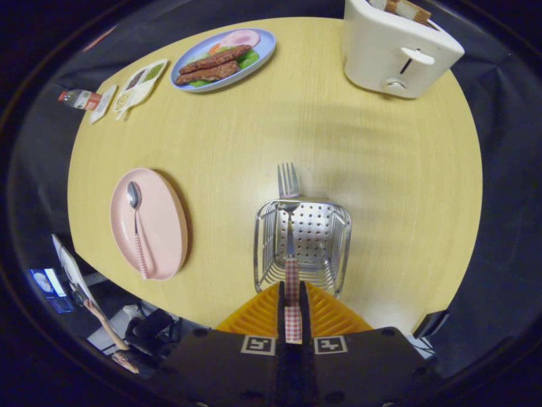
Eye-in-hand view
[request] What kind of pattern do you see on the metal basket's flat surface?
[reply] rows of small round holes
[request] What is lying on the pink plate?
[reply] a spoon
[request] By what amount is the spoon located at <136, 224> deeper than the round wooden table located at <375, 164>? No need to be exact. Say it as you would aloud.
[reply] eight centimetres
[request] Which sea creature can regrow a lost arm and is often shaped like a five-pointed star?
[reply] a starfish
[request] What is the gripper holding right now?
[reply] a fork
